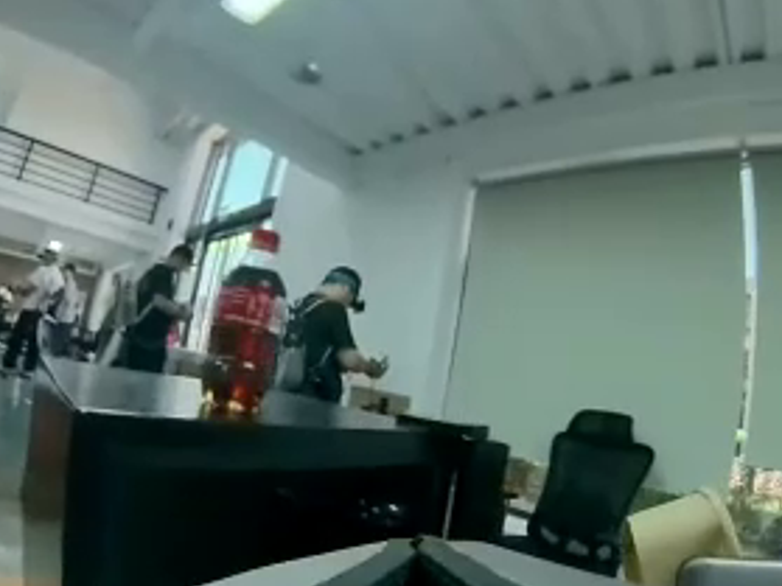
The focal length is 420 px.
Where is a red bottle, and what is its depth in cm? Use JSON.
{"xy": [253, 298], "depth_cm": 34.7}
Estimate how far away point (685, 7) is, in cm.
146.3
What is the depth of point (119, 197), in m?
5.071
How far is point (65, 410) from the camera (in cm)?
21.7
